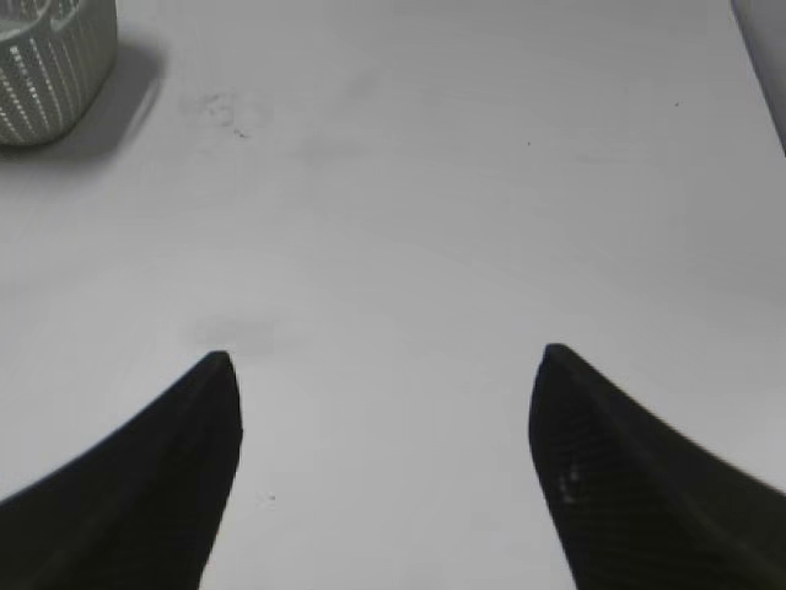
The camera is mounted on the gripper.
[request] Tell me how much farther the gripper must advance to line up with the basket at (49,63). Answer in centimetres.
[reply] 28.1 cm
[request] For alignment with the basket at (49,63), would you move the gripper left or right?
[reply] left
[request] Looking at the wrist feed, should the fingers be moved up or down to point at the basket at (49,63)?
[reply] up
